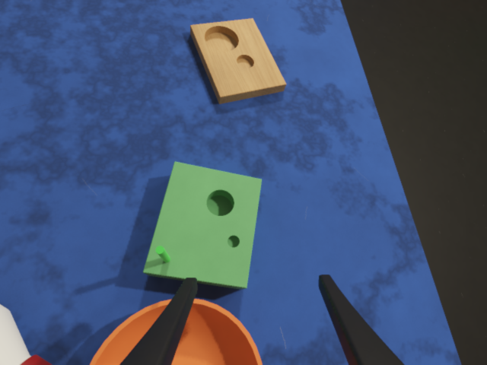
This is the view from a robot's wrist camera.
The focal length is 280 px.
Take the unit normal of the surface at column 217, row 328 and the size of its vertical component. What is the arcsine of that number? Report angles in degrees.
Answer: 46
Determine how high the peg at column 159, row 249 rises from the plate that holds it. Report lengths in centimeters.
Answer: 4.4
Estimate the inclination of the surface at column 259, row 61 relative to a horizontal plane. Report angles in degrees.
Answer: 0
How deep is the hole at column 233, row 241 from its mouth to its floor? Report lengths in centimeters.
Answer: 0.6
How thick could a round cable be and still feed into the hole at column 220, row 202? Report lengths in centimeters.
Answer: 2.3
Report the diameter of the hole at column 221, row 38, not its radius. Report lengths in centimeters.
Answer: 3.9
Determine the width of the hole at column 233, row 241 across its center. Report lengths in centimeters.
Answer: 1.0
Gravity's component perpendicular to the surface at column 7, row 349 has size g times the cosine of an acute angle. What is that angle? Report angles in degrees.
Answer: 60
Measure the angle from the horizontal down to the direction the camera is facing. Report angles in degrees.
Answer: 66
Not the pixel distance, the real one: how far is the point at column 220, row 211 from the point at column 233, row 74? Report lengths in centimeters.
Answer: 15.7
